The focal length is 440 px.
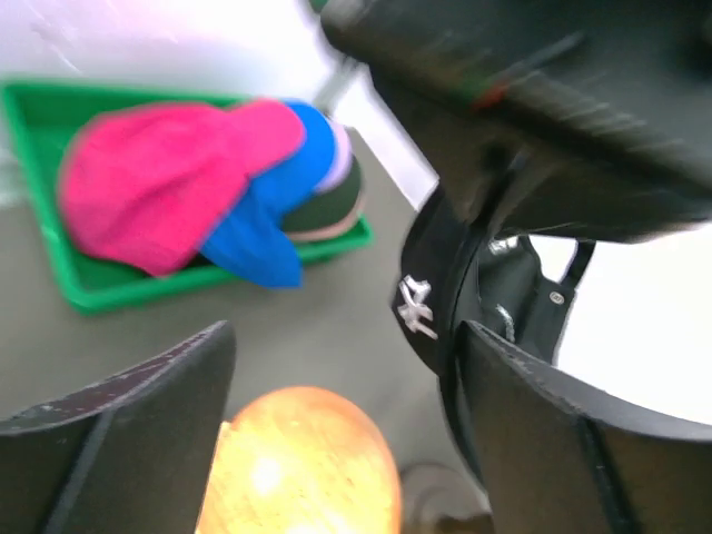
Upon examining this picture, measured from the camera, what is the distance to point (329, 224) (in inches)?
20.67

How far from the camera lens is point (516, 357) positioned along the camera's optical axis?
10.9 centimetres

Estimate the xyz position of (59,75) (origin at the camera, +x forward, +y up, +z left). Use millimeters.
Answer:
(442, 201, 304)

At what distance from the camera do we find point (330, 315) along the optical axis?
577mm

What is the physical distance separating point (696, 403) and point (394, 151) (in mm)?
616

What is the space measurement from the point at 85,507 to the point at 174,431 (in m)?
0.030

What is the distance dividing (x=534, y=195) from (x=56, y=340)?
0.437 metres

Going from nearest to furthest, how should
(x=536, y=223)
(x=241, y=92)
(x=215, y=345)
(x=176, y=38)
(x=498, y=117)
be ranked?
(x=498, y=117) → (x=536, y=223) → (x=215, y=345) → (x=176, y=38) → (x=241, y=92)

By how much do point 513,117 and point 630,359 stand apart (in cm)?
74.6

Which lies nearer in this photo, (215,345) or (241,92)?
(215,345)

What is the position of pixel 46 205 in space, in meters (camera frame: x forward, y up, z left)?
(0.381, 0.058, 0.274)

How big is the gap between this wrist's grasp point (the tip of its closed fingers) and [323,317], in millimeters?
423

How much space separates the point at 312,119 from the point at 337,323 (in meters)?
0.258

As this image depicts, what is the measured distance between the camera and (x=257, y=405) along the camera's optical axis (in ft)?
0.805

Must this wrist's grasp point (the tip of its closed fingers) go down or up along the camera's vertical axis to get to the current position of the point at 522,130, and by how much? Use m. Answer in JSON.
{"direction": "up", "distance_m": 0.041}

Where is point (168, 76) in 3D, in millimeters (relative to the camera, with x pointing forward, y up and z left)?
(533, 240, 231)

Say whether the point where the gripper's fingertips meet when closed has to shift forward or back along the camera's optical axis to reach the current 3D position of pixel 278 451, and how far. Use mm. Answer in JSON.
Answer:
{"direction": "forward", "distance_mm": 75}

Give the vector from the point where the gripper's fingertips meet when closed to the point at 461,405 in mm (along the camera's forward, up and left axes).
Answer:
(1, -26, -40)

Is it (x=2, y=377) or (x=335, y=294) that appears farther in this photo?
(x=335, y=294)

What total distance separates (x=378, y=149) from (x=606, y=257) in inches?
16.58

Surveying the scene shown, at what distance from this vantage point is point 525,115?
0.203 feet

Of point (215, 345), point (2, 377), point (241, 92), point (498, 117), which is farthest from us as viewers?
point (241, 92)

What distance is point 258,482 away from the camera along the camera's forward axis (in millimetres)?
214

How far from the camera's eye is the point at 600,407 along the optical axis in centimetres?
7.8

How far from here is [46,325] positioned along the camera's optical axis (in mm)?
389

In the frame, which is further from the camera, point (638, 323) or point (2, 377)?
point (638, 323)

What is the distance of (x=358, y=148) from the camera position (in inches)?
31.25
